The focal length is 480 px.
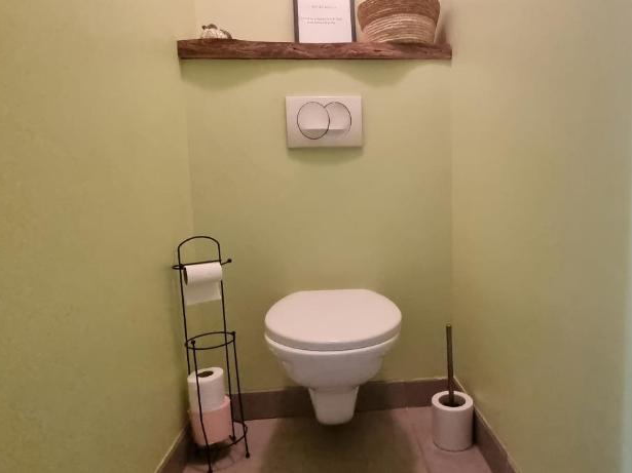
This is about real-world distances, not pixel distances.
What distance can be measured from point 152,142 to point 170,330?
56cm

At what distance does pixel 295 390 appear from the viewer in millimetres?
1814

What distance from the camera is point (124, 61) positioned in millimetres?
1260

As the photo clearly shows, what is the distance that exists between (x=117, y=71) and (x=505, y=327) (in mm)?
1154

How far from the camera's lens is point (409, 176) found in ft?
5.62

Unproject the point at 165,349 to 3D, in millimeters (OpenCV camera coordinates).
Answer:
(-426, 330, 1478)

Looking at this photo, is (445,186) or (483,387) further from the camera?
(445,186)

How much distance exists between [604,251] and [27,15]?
3.41ft

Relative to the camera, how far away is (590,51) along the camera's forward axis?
0.76 metres

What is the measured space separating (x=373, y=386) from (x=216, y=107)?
115 cm

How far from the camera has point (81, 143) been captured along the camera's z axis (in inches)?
41.0

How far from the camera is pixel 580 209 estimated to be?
82 centimetres

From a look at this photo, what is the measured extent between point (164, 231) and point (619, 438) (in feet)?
4.11

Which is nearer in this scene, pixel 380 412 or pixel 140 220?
pixel 140 220

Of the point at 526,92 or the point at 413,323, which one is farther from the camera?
the point at 413,323

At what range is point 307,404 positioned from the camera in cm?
181

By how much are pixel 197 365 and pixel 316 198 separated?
0.71m

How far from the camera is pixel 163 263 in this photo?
4.87 feet

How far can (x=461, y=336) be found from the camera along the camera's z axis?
1655 mm

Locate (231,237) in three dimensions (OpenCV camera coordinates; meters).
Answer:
(-0.29, 0.00, 1.76)

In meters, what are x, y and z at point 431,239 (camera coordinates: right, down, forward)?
(0.43, 0.01, 1.74)

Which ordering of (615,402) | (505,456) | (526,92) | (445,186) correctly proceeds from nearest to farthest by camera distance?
(615,402) → (526,92) → (505,456) → (445,186)

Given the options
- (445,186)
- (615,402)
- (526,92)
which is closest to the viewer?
(615,402)
